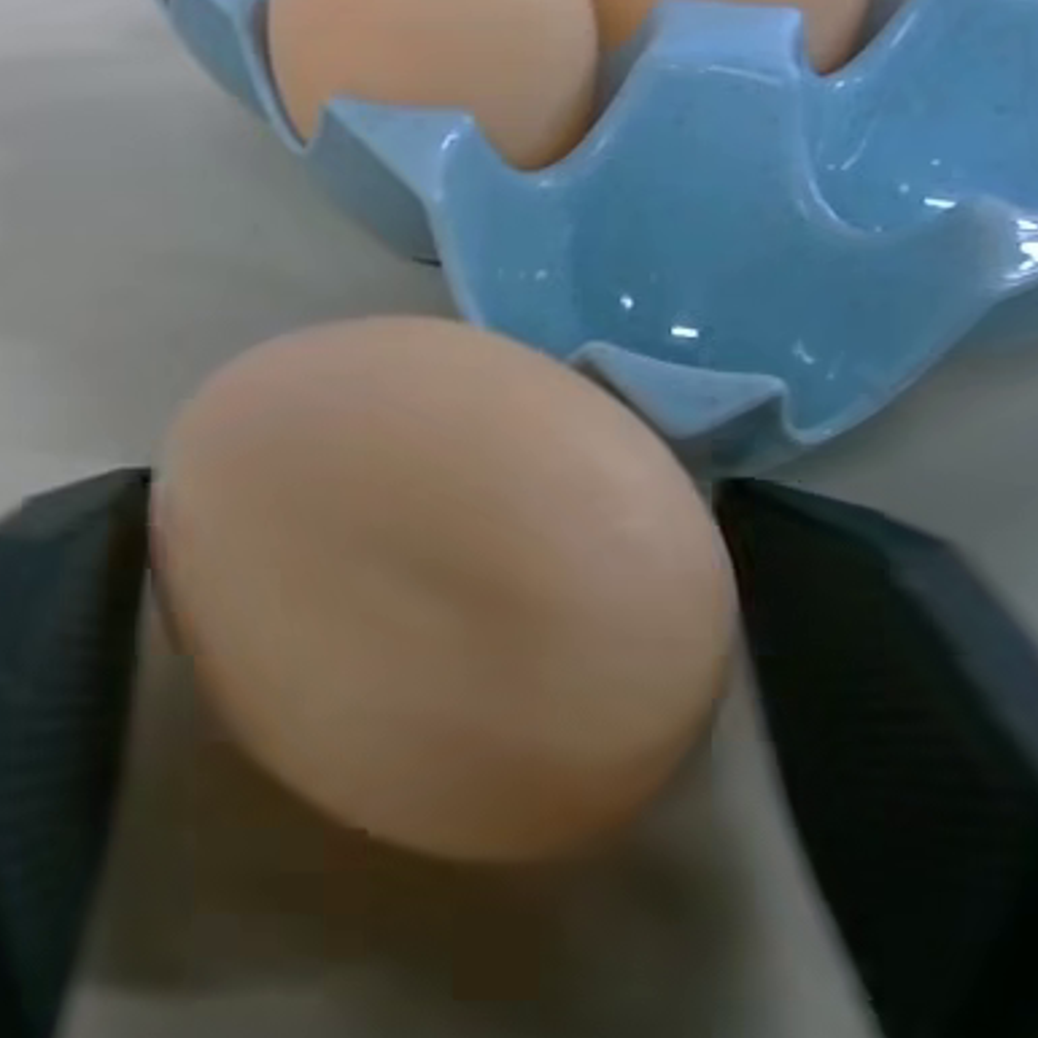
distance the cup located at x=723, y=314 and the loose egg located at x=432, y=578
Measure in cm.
6.0 centimeters
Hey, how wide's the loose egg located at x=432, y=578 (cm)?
4.7 centimeters
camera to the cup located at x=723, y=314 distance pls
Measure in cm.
11.8 centimeters
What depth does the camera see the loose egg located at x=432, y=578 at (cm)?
7.5 centimeters
